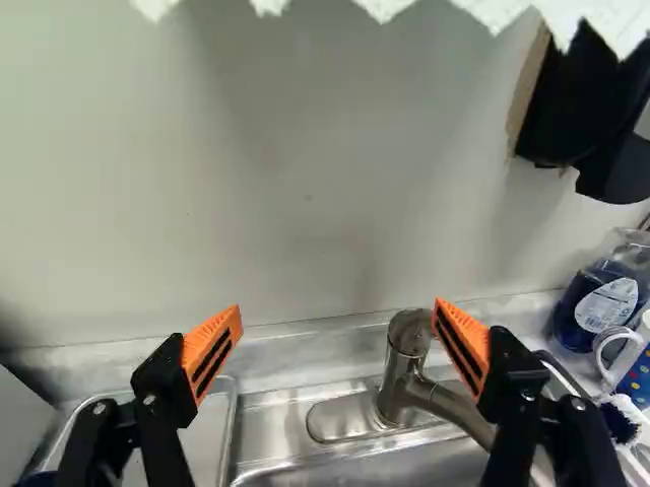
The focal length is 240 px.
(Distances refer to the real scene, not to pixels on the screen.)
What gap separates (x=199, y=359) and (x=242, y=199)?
0.621 feet

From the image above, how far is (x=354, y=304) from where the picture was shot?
1.278ft

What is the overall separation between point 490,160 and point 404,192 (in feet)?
0.351

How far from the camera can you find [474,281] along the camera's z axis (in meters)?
0.400

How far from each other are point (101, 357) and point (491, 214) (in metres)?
0.585

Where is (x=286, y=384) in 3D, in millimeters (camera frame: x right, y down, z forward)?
(-79, 218, 402)

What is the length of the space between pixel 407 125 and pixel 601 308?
40.7 centimetres

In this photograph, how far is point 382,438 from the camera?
334mm

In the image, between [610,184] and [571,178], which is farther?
[571,178]

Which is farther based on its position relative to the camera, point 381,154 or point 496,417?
point 381,154

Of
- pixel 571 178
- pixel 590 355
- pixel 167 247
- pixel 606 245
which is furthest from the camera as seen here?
pixel 590 355

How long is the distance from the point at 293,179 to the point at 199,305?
0.228 meters

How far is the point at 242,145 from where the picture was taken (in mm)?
243

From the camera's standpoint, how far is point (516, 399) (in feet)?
0.334

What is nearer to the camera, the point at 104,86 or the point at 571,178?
the point at 104,86

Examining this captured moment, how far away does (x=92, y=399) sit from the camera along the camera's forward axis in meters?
0.356

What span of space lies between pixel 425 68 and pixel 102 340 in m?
0.542

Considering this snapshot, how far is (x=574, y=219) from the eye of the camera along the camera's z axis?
359 mm

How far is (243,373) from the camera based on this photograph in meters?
0.392

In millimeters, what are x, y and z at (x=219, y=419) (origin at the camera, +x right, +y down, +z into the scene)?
(-166, 242, 350)

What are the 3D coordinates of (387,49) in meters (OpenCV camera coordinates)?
(0.048, -0.184, 0.217)

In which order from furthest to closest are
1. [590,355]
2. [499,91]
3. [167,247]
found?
[590,355], [167,247], [499,91]

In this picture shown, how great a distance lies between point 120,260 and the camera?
11.46 inches
